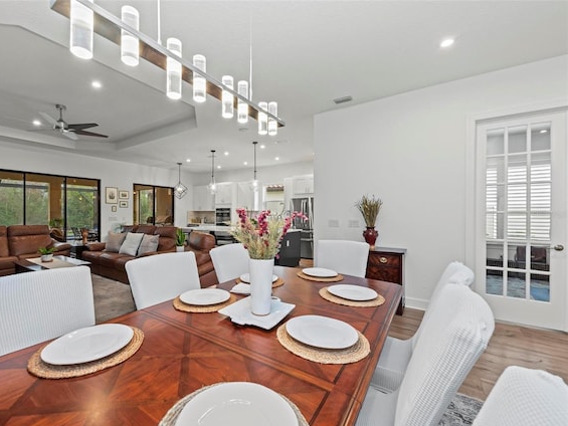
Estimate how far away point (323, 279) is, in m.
1.985
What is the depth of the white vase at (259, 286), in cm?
125.2
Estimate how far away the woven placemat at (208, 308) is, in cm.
138.0
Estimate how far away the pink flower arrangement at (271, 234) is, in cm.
124.3
